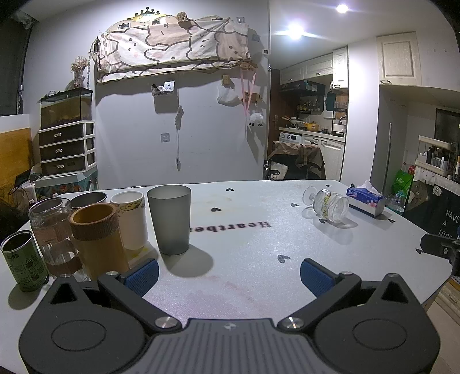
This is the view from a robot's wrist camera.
On the image's horizontal axis, does the grey tumbler fall left or right of the bamboo cup seen at column 98, row 239?
right
Suppose the grey tumbler doesn't move. Would the bamboo cup seen at column 98, row 239 have to travel farther from the camera or closer to the camera to reach it?
farther
With the white cup seen at column 131, row 219 as the destination, does the bamboo cup seen at column 98, row 239 travel closer to the camera or farther from the camera?
farther
Is the grey tumbler narrow enough to fit between gripper fingers that open to 140 mm?
yes
